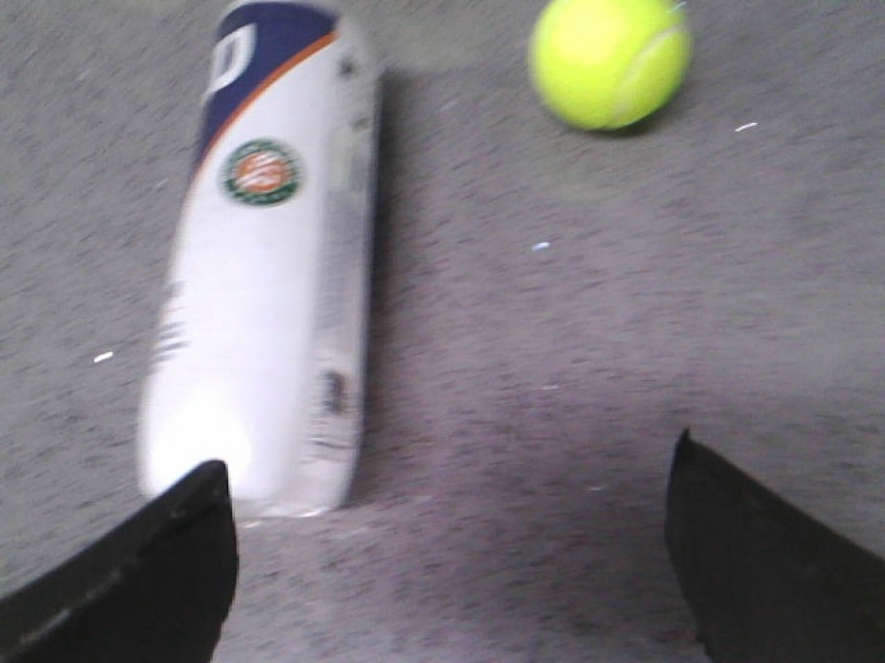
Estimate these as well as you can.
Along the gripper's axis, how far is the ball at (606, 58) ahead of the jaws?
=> 21.2 centimetres
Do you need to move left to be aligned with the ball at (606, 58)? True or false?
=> false
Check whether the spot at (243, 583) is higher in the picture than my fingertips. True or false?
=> false
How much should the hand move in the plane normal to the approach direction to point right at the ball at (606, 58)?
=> 6.7 centimetres right / 7.1 centimetres up
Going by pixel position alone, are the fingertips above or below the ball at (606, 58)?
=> below
